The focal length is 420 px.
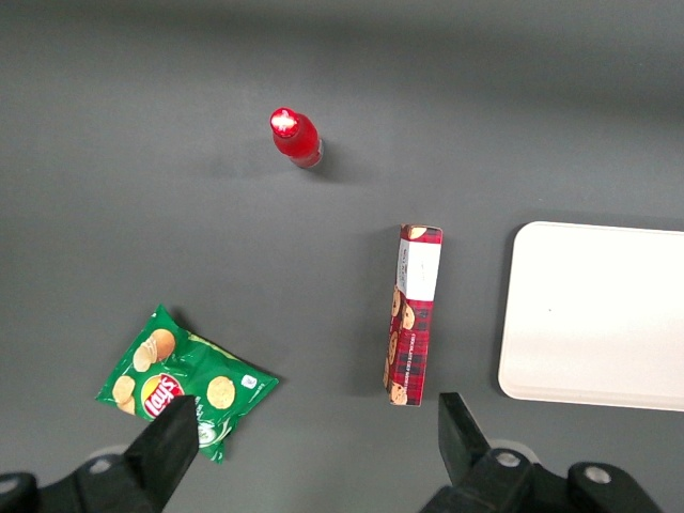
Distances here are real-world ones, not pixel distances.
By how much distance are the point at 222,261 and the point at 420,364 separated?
316 millimetres

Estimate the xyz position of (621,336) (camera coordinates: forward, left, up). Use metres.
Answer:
(0.602, -0.404, -0.108)

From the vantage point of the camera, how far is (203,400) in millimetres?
570

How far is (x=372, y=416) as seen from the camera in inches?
24.58

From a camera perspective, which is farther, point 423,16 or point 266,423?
point 266,423

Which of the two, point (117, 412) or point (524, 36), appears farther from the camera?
point (117, 412)

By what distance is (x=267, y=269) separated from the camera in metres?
0.609

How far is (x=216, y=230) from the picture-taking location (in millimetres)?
605

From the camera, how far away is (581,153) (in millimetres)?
588

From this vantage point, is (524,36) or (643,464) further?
(643,464)

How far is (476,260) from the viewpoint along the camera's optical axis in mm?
603

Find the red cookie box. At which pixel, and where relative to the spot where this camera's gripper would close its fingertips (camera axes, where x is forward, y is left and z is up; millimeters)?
(413, 315), offset (358, -98, -15)

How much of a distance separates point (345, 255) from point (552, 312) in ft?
1.025

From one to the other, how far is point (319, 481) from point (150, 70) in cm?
65.7

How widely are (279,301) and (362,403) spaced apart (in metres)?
0.198

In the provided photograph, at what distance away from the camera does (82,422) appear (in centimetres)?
63.1

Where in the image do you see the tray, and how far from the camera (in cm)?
(599, 315), 60.1 cm

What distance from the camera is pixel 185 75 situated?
585 mm

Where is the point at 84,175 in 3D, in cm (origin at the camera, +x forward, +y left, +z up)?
(59.8, 37.7, 12.5)
